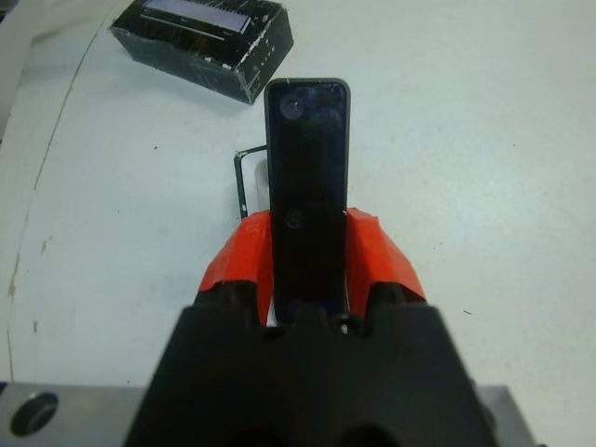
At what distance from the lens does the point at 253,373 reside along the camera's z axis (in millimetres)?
49

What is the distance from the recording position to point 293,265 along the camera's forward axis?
0.384 feet

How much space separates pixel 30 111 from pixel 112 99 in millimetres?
75

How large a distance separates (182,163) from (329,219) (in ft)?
0.35

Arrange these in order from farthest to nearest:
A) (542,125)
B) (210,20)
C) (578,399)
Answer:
(210,20)
(542,125)
(578,399)

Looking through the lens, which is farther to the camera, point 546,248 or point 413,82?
point 413,82

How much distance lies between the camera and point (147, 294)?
5.76 inches

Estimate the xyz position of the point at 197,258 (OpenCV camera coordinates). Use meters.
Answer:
(-0.058, 0.009, 0.147)

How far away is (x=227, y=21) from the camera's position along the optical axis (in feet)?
0.51

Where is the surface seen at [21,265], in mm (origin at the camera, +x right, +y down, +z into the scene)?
(-173, 15, 165)

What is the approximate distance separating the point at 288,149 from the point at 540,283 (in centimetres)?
12.1

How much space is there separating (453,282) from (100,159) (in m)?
0.22

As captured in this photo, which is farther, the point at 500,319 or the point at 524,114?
the point at 524,114

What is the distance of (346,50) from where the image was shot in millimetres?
169

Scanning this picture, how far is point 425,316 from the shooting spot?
0.200 feet

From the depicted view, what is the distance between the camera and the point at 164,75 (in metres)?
0.19

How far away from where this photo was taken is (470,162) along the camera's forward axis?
138 millimetres

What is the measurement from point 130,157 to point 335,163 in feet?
0.46

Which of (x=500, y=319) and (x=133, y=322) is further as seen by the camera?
(x=133, y=322)

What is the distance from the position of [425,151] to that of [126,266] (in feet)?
0.56

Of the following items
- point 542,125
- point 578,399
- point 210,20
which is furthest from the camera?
point 210,20

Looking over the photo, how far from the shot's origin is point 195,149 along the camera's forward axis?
167 millimetres

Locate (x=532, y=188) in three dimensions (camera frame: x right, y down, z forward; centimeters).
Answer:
(10.6, -2.5, 13.0)
